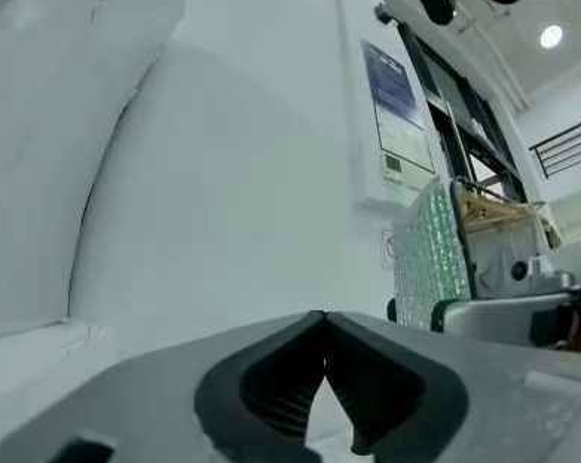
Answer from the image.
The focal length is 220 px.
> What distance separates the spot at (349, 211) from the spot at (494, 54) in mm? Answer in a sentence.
In the real scene, the spot at (349, 211) and the spot at (494, 54) are separated by 4734mm, point to point.
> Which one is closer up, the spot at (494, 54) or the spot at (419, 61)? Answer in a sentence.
In this photo, of the spot at (494, 54) and the spot at (419, 61), the one closer to the camera is the spot at (419, 61).
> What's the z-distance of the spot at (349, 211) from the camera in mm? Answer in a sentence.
The z-distance from the camera to the spot at (349, 211) is 565mm.
